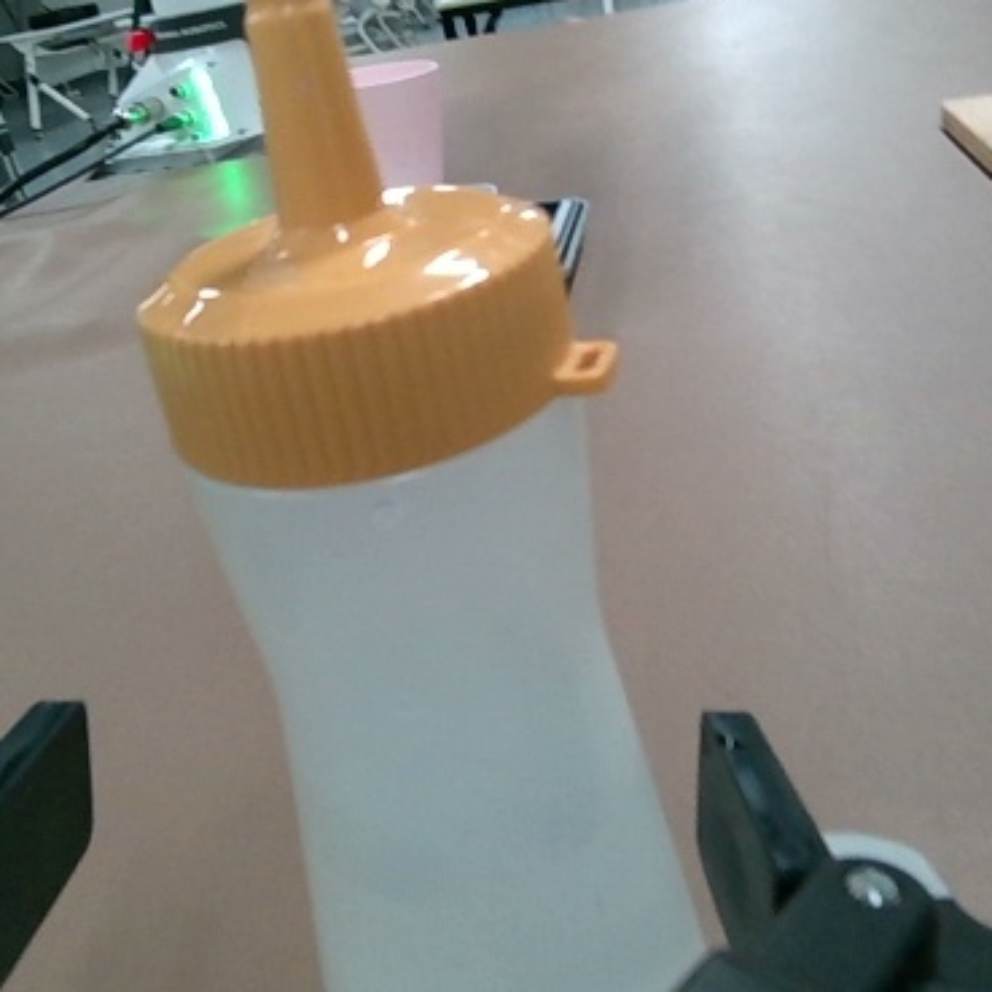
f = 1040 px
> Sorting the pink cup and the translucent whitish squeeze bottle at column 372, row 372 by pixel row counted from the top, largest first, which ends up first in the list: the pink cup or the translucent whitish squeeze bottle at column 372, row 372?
The translucent whitish squeeze bottle
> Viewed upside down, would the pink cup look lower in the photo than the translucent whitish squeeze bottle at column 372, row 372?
Yes
